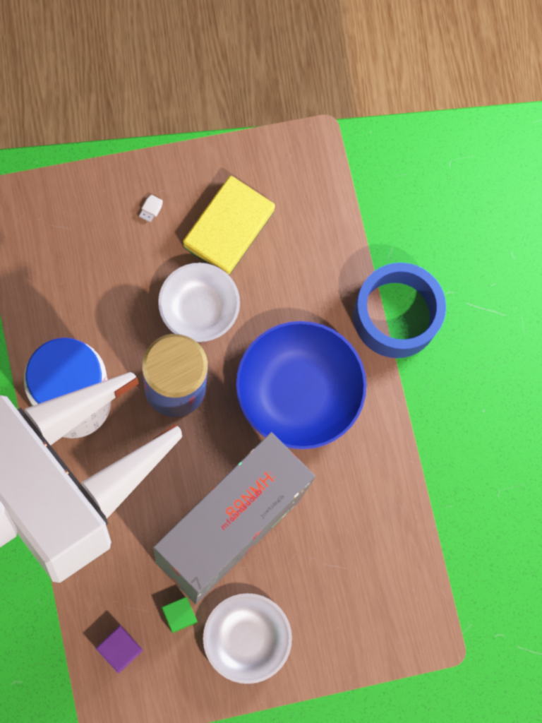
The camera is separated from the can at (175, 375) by 1.54 m.
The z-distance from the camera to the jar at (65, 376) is 1.51 m.
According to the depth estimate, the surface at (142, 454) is 1.30 m from the camera.
